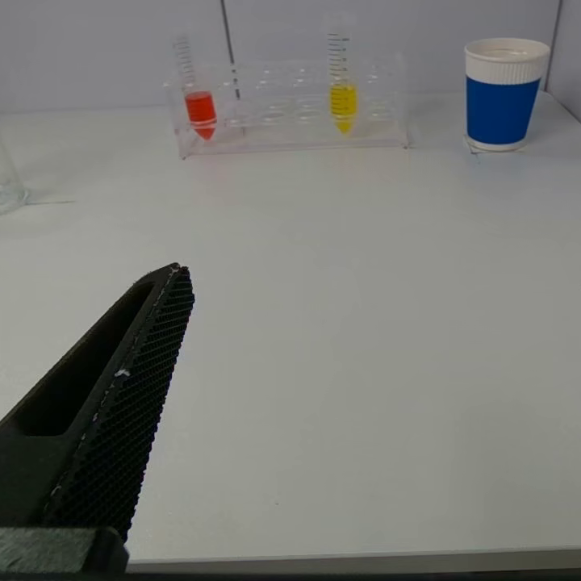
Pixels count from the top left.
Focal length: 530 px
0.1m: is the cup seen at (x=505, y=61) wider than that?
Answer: no
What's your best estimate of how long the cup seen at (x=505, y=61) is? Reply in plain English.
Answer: At its longest, the cup seen at (x=505, y=61) measures roughly 0.109m.
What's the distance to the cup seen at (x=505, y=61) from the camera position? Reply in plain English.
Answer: The camera's distance to the cup seen at (x=505, y=61) comes out to 0.461m.
